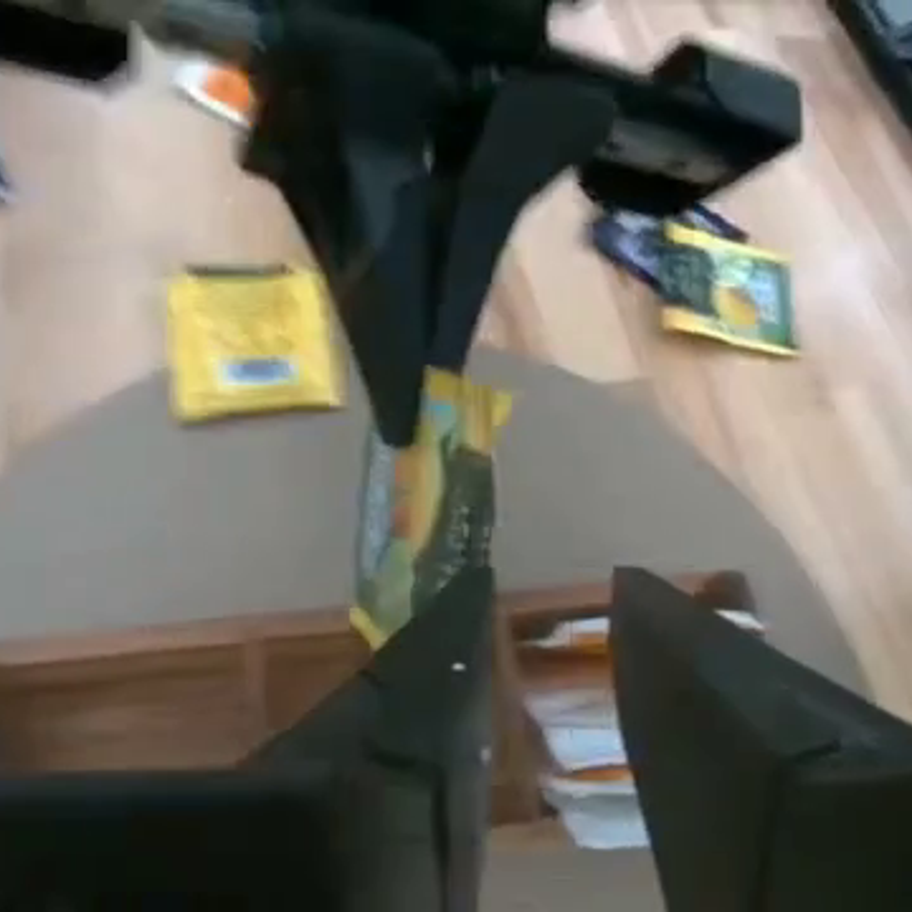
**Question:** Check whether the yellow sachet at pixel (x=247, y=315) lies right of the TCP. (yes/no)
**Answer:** no

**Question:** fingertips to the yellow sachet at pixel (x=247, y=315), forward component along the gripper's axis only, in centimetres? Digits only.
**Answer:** 25.0

